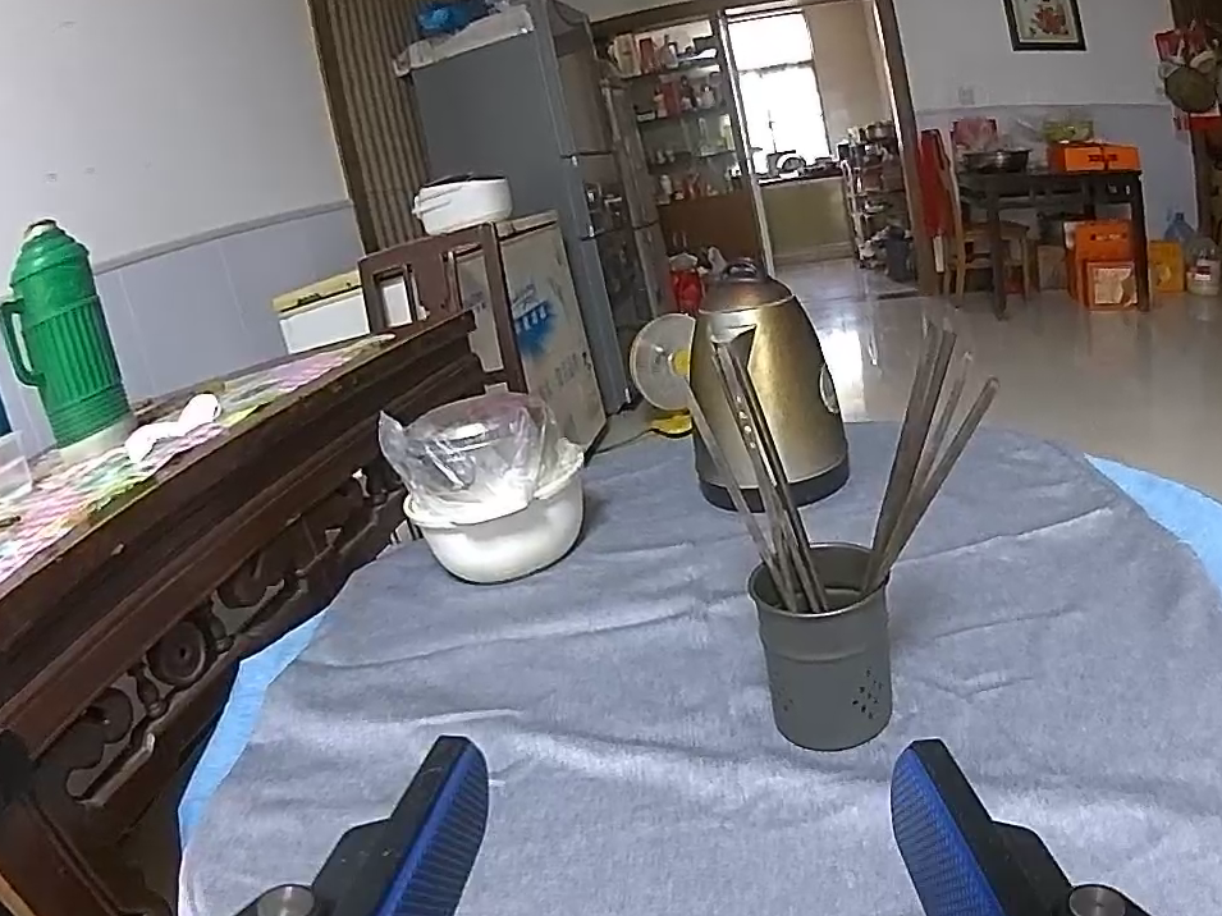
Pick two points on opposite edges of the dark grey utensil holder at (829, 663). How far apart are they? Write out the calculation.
Physical span ≈ 7.0 cm
Opposite edges: (766, 659), (889, 634)
Span in pixels = √((889 − 766)² + (659 − 634)²) = 126 px
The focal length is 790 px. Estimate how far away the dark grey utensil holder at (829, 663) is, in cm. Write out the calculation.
Depth = focal length × physical span / span in pixels = 790 × 7.0 / 126 = 43.9 cm
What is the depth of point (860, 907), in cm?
34.5
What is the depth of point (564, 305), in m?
2.696
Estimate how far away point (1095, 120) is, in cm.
375.3
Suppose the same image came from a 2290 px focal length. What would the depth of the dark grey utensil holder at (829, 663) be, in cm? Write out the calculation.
Depth = focal length × physical span / span in pixels = 2290 × 7.0 / 126 = 127.2 cm
